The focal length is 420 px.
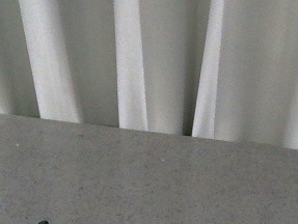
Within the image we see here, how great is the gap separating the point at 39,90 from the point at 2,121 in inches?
3.45

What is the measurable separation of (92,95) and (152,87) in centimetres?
11.9

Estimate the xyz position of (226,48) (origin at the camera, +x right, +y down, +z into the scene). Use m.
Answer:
(0.112, -0.090, 0.595)

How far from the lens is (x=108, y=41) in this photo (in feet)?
2.187

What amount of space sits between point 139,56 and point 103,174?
18.2cm

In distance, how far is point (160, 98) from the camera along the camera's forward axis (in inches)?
26.23

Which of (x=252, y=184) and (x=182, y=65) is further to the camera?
(x=182, y=65)

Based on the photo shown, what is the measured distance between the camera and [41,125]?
72.3 centimetres

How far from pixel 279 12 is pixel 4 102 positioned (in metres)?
0.486

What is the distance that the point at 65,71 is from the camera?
2.223ft

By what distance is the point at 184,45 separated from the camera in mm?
638

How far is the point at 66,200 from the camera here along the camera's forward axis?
54.0 centimetres

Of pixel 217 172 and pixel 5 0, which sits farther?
pixel 5 0

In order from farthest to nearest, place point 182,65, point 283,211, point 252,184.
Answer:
1. point 182,65
2. point 252,184
3. point 283,211

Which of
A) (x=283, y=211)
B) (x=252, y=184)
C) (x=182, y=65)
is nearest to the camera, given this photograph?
(x=283, y=211)

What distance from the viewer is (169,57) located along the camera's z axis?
63.2 cm

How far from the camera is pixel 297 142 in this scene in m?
0.667

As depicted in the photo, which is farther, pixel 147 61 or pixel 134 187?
pixel 147 61

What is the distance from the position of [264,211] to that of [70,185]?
10.40 inches

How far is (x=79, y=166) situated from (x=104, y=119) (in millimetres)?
143

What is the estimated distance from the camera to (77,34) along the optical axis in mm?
664

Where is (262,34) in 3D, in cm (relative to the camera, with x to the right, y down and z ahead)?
(16.6, -11.3, 60.8)

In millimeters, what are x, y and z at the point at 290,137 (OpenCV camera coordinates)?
(236, 42, 676)
